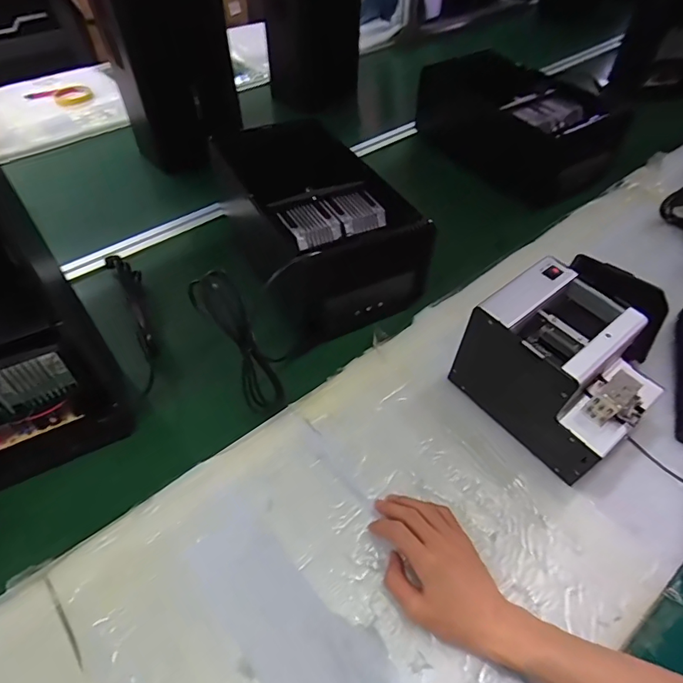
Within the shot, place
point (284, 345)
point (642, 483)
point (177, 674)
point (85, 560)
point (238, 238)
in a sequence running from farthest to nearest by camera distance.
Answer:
point (238, 238), point (284, 345), point (642, 483), point (85, 560), point (177, 674)

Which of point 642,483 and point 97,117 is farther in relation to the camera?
point 97,117

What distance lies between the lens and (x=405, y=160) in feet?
3.004

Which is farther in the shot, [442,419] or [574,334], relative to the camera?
[442,419]

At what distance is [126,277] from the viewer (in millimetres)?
691

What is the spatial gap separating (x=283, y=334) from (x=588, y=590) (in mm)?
437

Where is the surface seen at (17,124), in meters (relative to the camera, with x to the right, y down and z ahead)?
(-0.739, -0.494, 1.053)

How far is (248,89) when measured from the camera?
120.2 centimetres

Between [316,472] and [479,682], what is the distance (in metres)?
0.237

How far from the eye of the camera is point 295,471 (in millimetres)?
508

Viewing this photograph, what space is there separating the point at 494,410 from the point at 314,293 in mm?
257

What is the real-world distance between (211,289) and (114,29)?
0.573m

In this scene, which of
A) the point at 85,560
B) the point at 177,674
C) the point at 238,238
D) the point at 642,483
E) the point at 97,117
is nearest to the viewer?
the point at 177,674

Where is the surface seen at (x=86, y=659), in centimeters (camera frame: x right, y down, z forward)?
(-22.1, 27.5, 40.0)

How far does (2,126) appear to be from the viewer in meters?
1.044

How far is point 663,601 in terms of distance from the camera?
43.7 centimetres

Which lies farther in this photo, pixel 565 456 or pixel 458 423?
pixel 458 423

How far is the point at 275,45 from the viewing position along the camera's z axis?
106.6 centimetres

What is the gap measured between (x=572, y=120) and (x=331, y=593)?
2.773 ft

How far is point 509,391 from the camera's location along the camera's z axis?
19.61 inches

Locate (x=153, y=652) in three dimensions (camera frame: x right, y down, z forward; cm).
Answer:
(-16.2, 26.8, 39.8)

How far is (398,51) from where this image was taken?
5.000 feet

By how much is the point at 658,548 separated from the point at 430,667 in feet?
0.873
